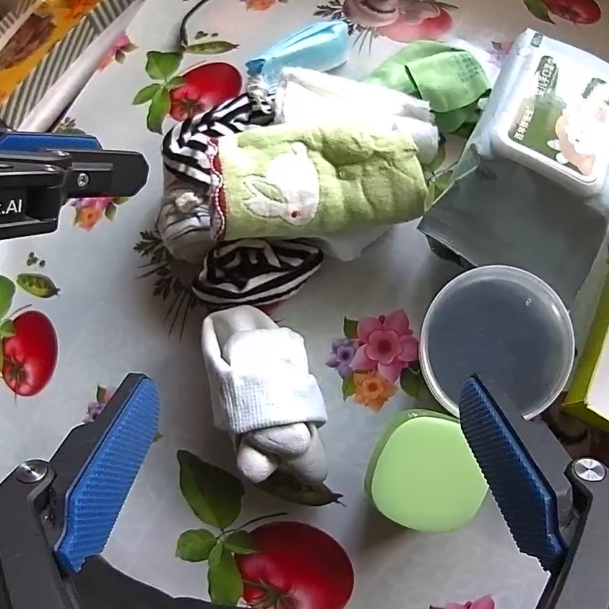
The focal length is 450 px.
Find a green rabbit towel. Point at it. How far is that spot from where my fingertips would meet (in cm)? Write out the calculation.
Where the fingertips would meet: pixel (309, 380), depth ≈ 12.9 cm
Green rabbit towel: pixel (280, 180), depth ≈ 21.0 cm
Ahead = object depth − fingertip depth = 21.0 − 12.9 = 8.1 cm
Right of the fingertips ≈ -1.3 cm
Down from the fingertips ≈ -7.4 cm
Distance = √(ahead² + right² + down²) = √(8.1² + (-1.3)² + (-7.4)²) = 11.0 cm
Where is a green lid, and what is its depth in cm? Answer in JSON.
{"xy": [425, 480], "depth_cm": 15.9}
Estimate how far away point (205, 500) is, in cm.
22.7
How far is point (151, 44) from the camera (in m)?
0.38
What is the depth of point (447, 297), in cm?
18.5
